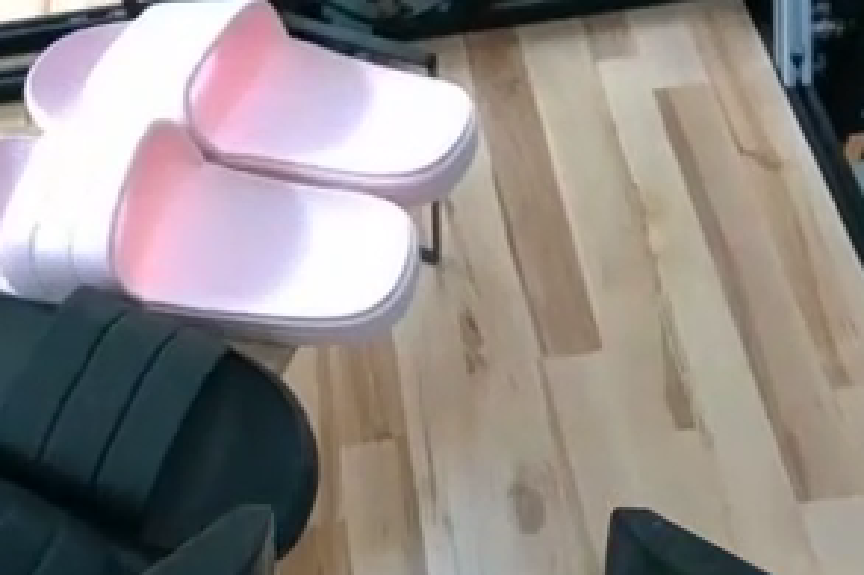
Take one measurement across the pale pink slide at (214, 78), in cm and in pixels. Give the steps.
Physical size ≈ 24.3 cm
Edges: (55, 45), (476, 133)
Apparent size = √((476 - 55)² + (133 - 45)²) = 430 px
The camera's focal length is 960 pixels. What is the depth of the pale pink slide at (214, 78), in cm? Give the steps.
Distance = focal length × physical size / apparent size = 960 × 24.3 / 430 = 54.3 cm
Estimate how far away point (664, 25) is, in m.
0.77
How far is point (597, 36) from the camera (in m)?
0.77
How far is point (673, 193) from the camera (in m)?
0.69
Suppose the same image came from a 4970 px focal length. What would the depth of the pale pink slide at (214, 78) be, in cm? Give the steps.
Distance = focal length × physical size / apparent size = 4970 × 24.3 / 430 = 280.9 cm
